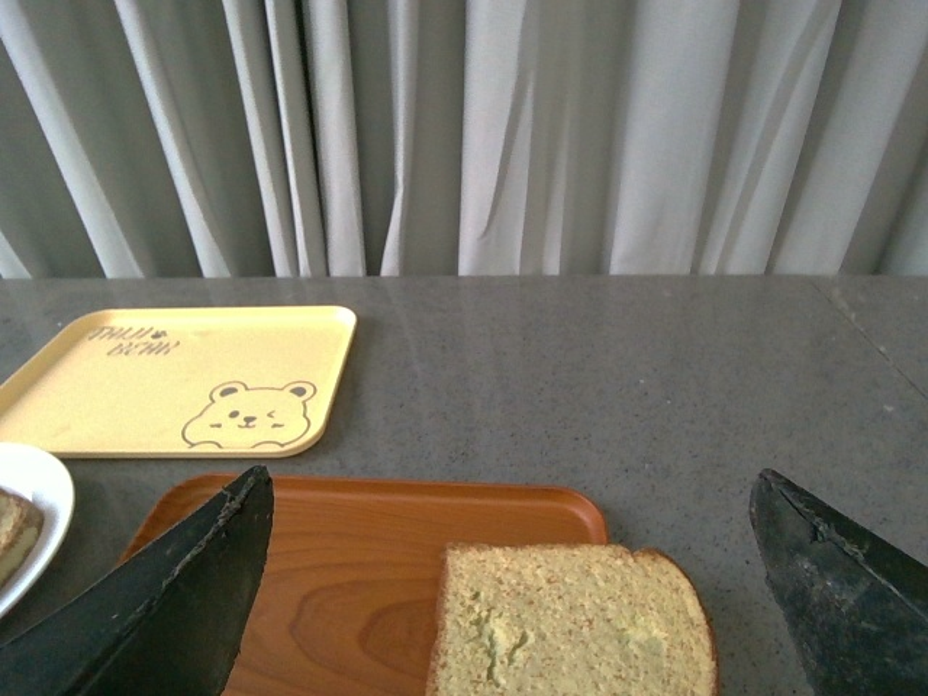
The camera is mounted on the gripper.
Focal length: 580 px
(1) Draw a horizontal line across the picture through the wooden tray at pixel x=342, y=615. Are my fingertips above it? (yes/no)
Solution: Yes
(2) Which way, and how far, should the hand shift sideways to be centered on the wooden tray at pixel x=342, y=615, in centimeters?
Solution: Left 7.9 centimeters
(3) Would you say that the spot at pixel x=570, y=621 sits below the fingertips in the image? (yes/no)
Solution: Yes
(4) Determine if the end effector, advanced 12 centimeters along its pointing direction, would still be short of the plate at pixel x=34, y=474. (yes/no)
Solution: Yes
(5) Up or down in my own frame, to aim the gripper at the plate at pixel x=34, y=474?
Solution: Down
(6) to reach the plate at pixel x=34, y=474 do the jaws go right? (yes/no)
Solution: No
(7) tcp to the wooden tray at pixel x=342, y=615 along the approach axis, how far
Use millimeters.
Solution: 138 millimeters
